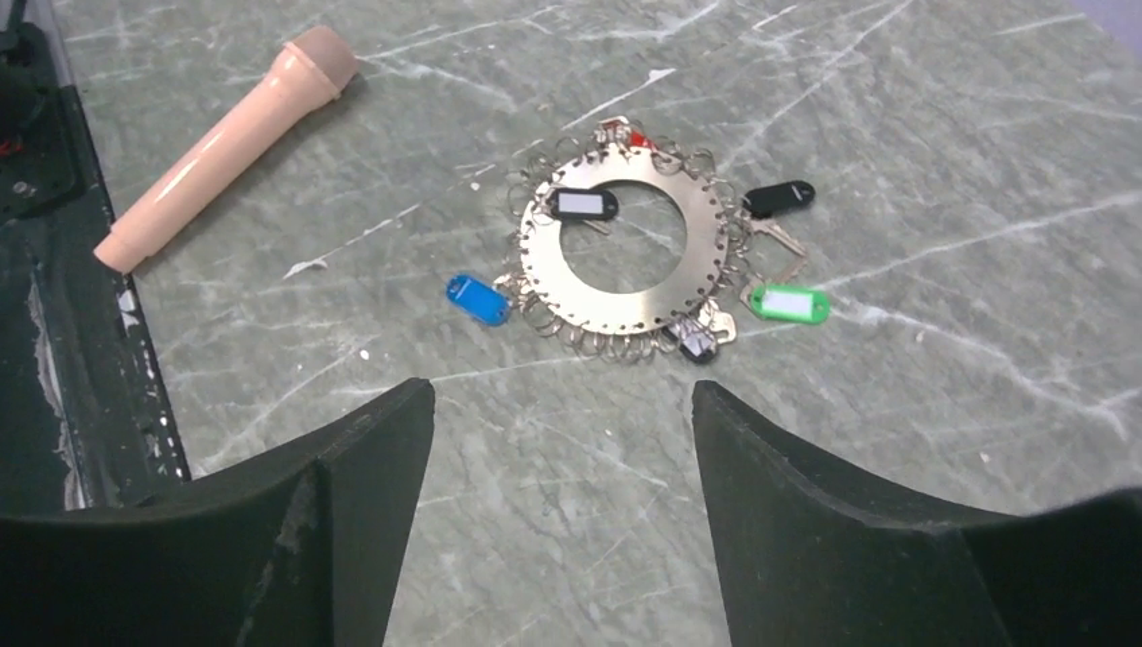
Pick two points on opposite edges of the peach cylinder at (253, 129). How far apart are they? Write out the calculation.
Physical size ≈ 23.4 cm
Opposite edges: (114, 269), (342, 40)
Size in the image = √((342 - 114)² + (269 - 40)²) = 323 px
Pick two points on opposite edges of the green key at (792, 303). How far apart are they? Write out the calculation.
Physical size ≈ 5.2 cm
Opposite edges: (746, 299), (829, 308)
Size in the image = √((829 - 746)² + (308 - 299)²) = 83 px
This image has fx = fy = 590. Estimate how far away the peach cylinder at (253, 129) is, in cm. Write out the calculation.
Depth = focal length · physical size / size in the image = 590 · 23.4 / 323 = 42.7 cm
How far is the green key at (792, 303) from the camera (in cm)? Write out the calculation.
Depth = focal length · physical size / size in the image = 590 · 5.2 / 83 = 37.0 cm
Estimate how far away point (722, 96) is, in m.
0.432
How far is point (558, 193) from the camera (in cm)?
41.1
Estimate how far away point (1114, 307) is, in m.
0.356
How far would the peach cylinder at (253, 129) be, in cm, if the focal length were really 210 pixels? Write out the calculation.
Depth = focal length · physical size / size in the image = 210 · 23.4 / 323 = 15.2 cm
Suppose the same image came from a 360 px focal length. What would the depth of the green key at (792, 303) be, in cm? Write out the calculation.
Depth = focal length · physical size / size in the image = 360 · 5.2 / 83 = 22.6 cm
